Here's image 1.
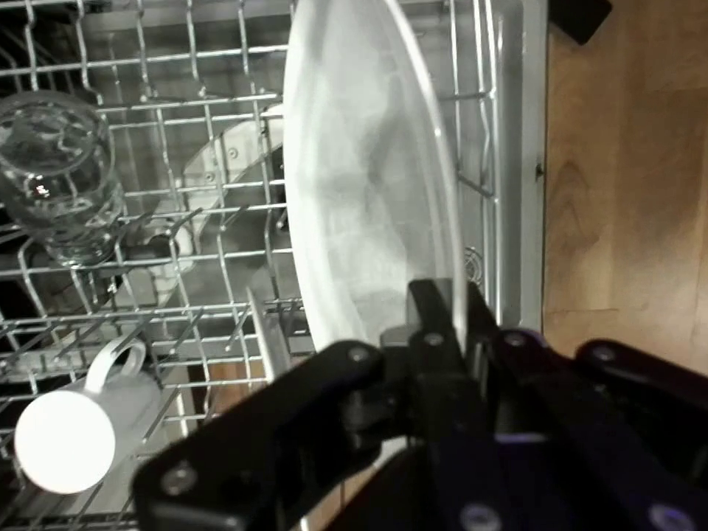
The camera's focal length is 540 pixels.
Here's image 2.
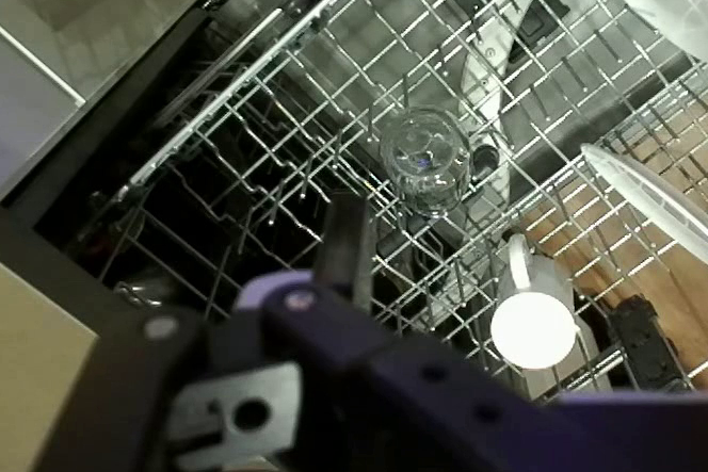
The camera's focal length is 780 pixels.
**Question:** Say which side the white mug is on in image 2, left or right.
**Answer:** right

